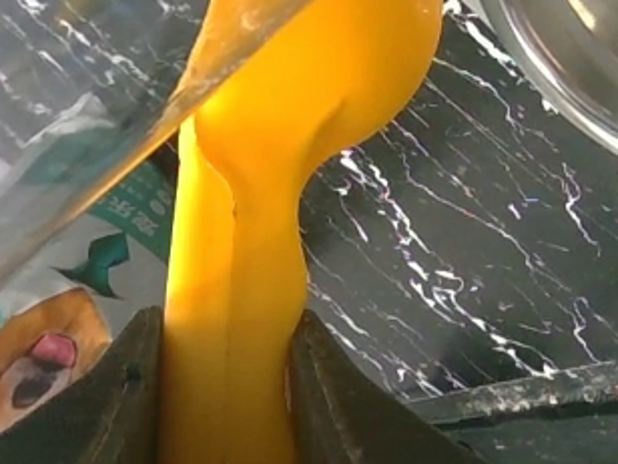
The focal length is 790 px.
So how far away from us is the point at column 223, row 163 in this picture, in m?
0.129 m.
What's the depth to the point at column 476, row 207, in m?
0.370 m.
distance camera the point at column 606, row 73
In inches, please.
8.4 in.
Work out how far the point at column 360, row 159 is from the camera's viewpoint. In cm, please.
40.3 cm.
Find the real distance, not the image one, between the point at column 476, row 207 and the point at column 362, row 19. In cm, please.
24.3 cm.
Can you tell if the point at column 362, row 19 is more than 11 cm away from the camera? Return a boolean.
True
